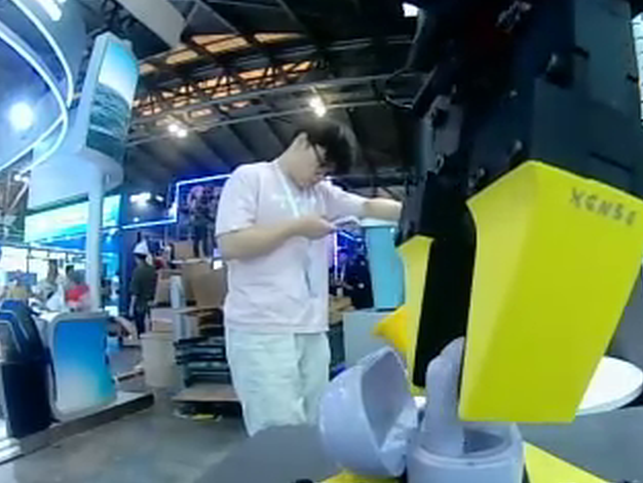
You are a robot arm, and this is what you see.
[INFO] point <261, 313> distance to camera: 1.24 meters.
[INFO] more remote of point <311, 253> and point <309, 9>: Point <309, 9>.
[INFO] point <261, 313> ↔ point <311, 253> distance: 0.24 meters.
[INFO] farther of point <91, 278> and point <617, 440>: Point <91, 278>.
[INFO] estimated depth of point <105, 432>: 2.60 meters.
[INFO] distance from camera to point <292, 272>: 1.28 meters.
